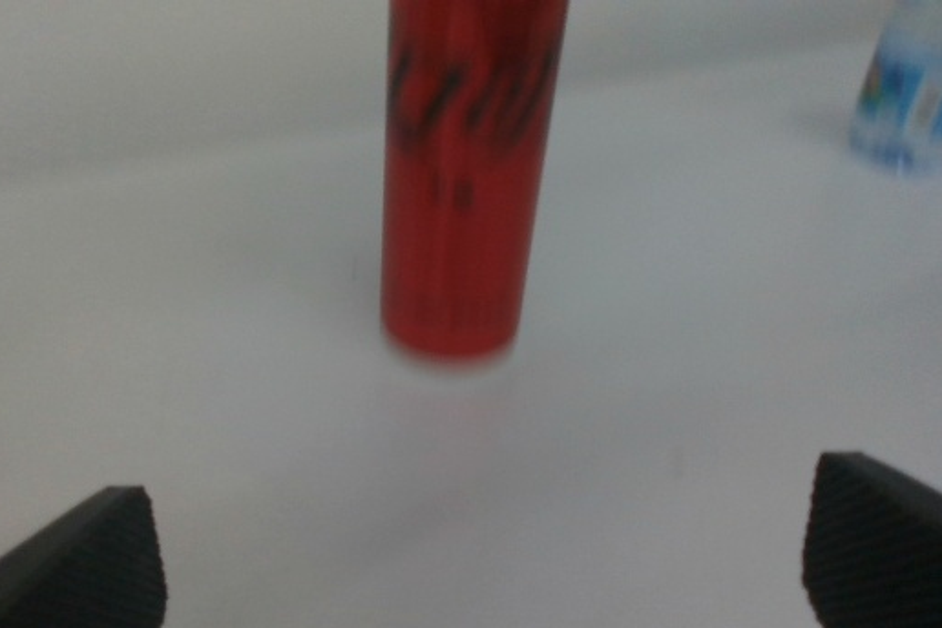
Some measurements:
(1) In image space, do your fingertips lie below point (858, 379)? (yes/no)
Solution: Yes
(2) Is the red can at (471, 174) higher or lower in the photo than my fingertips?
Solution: Higher
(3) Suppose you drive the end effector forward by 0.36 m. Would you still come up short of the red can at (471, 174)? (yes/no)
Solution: No
